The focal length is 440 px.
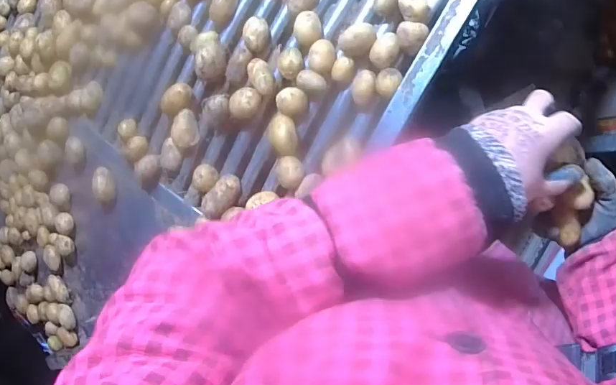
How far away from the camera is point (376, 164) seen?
328mm

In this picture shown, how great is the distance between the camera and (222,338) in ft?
0.848

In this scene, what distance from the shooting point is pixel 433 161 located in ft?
1.006

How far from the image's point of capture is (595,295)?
351mm

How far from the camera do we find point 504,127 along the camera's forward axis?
12.59 inches

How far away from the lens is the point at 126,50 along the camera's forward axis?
594mm

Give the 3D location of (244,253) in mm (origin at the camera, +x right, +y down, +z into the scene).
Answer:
(-45, 42, 304)

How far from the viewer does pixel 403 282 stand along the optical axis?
31.2 centimetres

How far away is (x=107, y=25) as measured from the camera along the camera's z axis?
0.594 m

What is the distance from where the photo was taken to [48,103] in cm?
63.5
